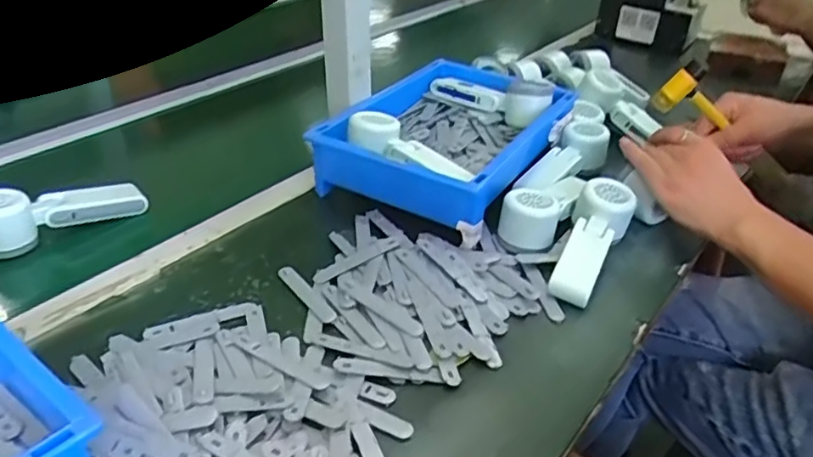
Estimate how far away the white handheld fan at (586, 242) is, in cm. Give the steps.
Edges: (616, 179), (563, 301)
True size ~ 13.5 cm
Size in the image = sqrt((616 - 563)**2 + (301 - 179)**2) = 133 px
Focal length ~ 620 px
Depth = focal length * true size / size in the image = 620 * 13.5 / 133 = 62.9 cm
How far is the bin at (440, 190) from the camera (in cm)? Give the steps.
Edges: (316, 190), (574, 96)
True size ~ 33.6 cm
Size in the image = sqrt((574 - 316)**2 + (190 - 96)**2) = 275 px
Depth = focal length * true size / size in the image = 620 * 33.6 / 275 = 75.8 cm
